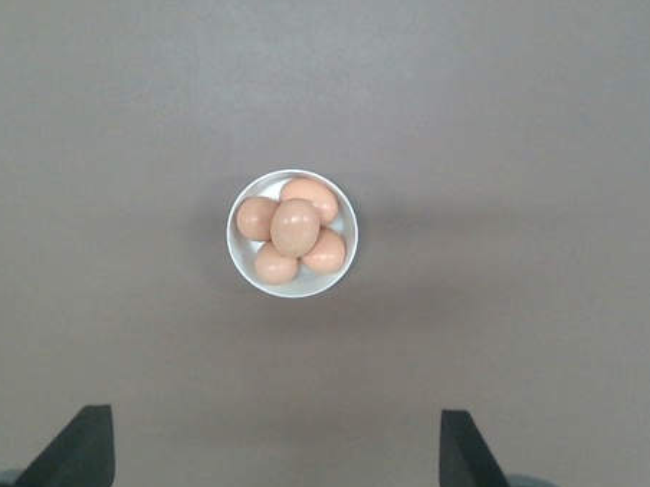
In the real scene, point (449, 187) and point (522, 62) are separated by 0.136m, point to point.
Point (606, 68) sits 0.521m from the camera.
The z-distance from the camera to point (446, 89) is 0.525m.
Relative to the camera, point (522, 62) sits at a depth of 0.520m.
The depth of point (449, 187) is 0.546m.
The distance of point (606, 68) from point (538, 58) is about 0.066m.
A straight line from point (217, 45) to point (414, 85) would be 0.190m long.
